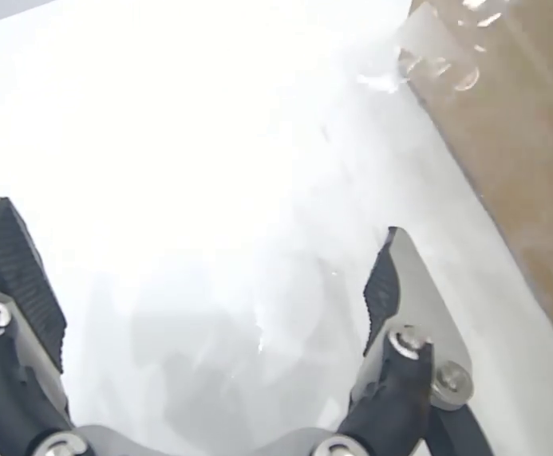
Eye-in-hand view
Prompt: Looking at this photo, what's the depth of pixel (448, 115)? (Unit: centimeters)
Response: Roughly 19.6 cm.

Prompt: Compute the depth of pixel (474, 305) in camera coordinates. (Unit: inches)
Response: Roughly 6.9 in.

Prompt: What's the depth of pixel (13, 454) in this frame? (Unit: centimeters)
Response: Roughly 5.7 cm.

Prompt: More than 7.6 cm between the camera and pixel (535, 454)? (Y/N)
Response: Y.

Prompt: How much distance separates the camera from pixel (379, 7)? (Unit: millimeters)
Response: Roughly 246 mm.

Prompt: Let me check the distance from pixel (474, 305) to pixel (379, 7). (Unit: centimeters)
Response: Roughly 18.6 cm.

